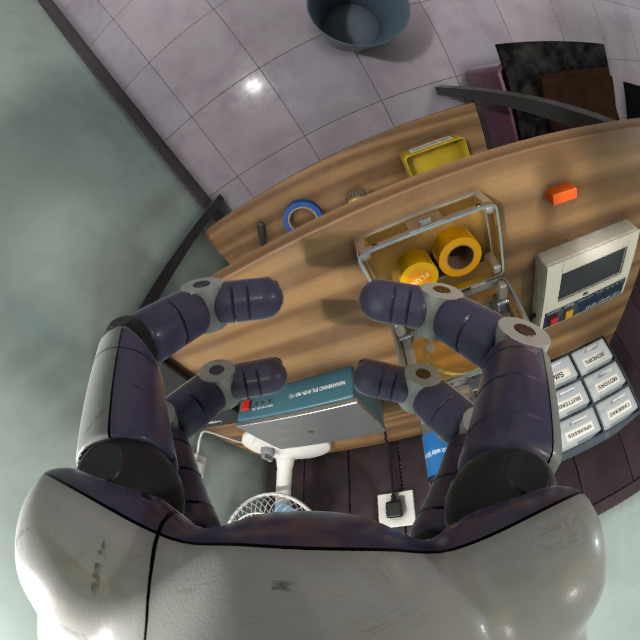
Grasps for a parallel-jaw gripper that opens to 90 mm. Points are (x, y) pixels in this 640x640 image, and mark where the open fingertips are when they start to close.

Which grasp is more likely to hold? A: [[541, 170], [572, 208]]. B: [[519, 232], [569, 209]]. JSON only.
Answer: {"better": "A", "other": "misses"}

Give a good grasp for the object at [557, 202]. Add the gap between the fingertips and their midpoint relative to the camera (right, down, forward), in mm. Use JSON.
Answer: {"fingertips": [[557, 175], [558, 206]], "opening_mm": 35, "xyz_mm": [225, -121, 175]}

